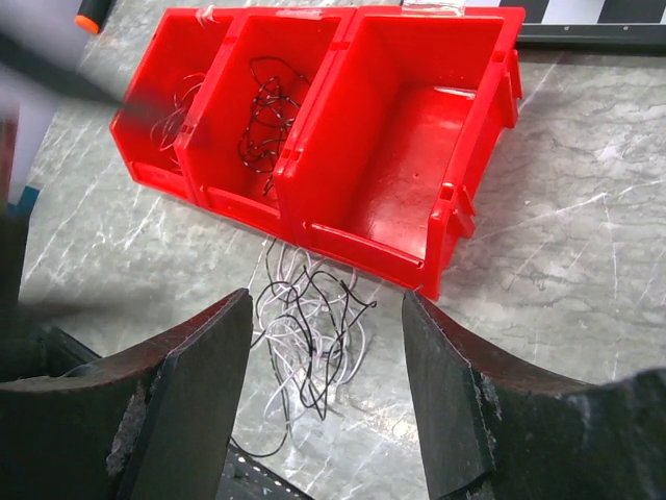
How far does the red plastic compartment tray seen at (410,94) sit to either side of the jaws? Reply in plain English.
6.2 cm to the right, more or less.
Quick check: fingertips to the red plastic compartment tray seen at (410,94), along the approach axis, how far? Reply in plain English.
24.2 cm or so.
